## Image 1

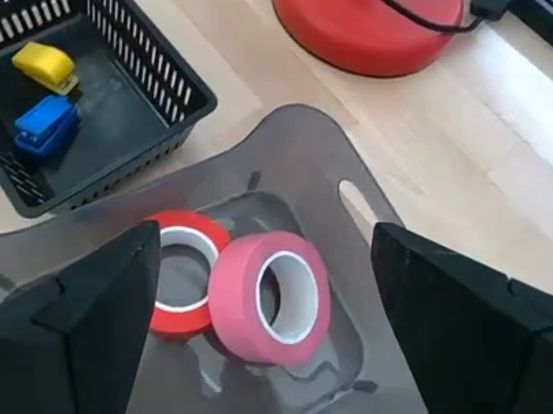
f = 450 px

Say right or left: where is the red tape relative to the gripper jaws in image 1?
Left.
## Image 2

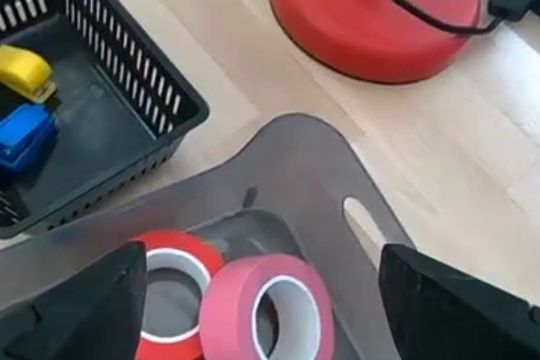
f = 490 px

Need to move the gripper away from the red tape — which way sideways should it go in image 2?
Right.
